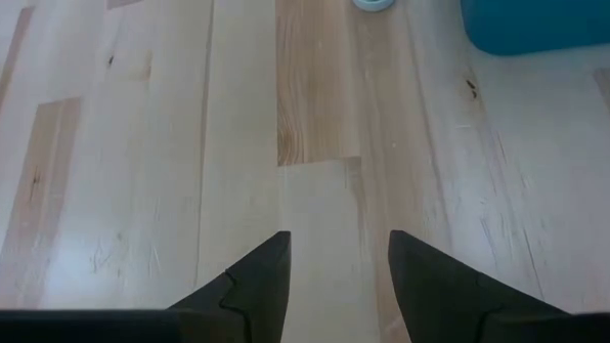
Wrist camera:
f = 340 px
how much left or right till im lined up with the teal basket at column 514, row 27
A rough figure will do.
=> 8 cm right, approximately.
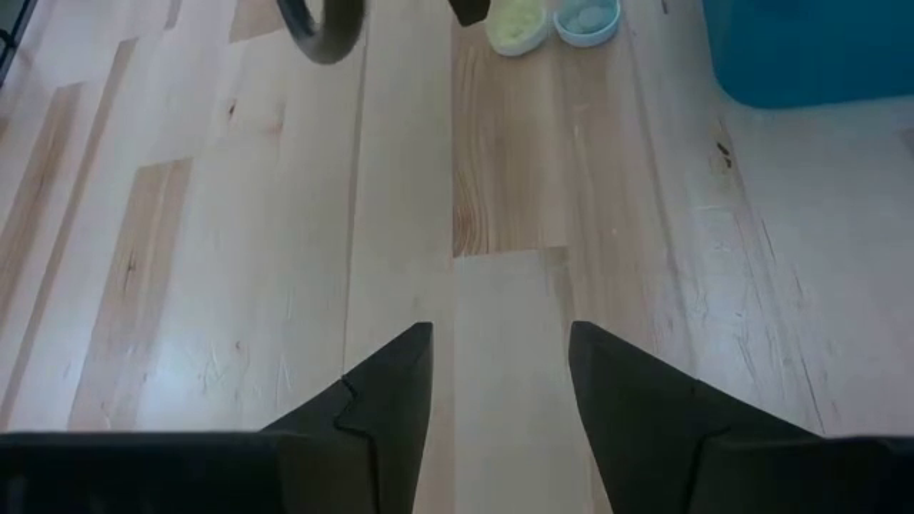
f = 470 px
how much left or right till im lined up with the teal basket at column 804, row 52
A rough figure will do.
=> 9 cm right, approximately.
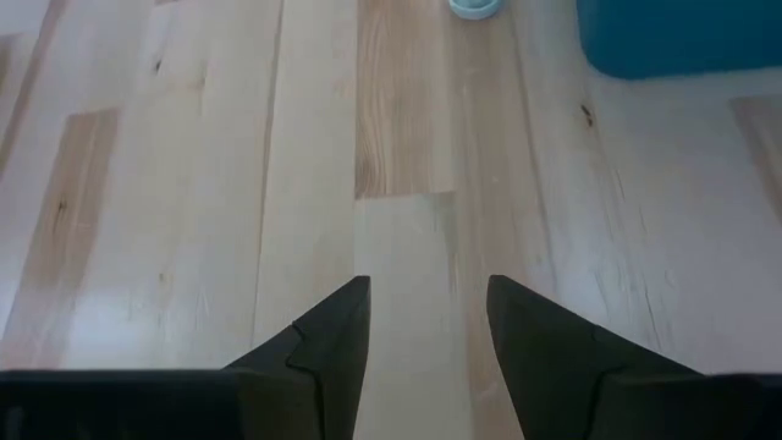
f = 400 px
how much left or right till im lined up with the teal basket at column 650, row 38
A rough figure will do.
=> 8 cm right, approximately.
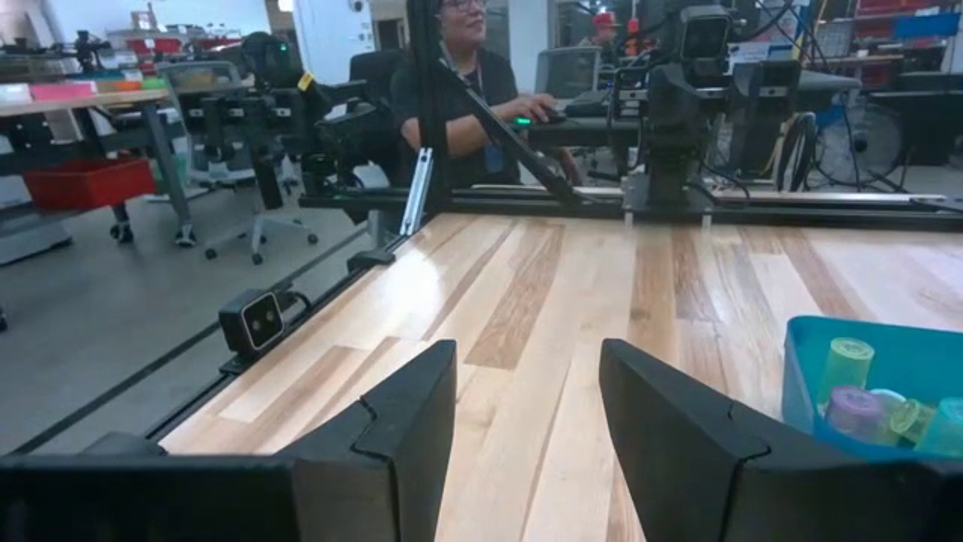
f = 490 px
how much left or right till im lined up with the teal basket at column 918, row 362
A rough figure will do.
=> 27 cm right, approximately.
